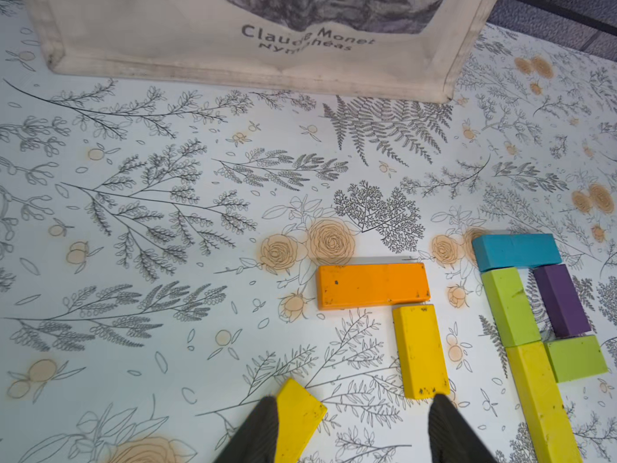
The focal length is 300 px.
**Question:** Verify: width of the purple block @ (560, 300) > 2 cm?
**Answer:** yes

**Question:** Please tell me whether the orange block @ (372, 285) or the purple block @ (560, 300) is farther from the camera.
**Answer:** the purple block

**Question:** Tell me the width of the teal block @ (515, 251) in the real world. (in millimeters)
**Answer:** 31 mm

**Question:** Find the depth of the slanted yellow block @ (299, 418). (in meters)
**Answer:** 0.175 m

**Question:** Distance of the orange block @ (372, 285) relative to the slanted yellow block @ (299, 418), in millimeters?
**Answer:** 93 mm

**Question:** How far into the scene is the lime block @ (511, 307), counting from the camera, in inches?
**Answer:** 9.9 in

